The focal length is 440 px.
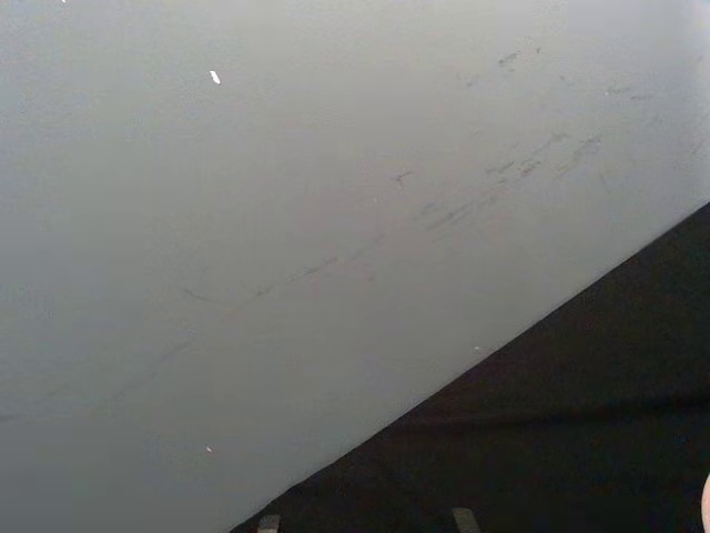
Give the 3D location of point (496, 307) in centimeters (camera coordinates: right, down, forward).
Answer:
(15.8, 5.3, 49.5)

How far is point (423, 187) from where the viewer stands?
0.432 m

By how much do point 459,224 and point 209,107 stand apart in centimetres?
26.4

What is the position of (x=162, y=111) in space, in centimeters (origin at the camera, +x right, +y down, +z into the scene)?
(-15.4, -11.7, 34.3)

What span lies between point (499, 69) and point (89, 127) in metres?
0.376

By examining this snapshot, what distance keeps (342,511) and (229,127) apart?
1.135 ft

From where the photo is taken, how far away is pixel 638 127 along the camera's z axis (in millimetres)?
518

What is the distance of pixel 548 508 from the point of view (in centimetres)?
31.0

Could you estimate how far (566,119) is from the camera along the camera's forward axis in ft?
1.567

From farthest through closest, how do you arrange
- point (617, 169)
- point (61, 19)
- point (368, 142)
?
1. point (617, 169)
2. point (368, 142)
3. point (61, 19)

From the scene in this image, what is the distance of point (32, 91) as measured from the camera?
0.316 meters

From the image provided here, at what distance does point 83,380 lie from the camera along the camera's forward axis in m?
0.363

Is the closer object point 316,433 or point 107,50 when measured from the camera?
point 107,50

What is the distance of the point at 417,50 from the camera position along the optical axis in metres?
0.405

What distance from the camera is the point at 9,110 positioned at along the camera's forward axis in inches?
12.35

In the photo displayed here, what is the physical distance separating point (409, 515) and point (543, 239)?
12.67 inches

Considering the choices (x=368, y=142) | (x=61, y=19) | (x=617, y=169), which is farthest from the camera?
(x=617, y=169)

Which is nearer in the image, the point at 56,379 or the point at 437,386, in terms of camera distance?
the point at 56,379

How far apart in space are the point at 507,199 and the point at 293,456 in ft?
1.142

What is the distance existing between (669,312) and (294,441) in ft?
1.310

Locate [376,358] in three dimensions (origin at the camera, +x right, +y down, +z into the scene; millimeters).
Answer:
(20, 101, 451)

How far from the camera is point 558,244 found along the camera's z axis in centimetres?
50.8

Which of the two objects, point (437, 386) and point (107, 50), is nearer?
point (107, 50)
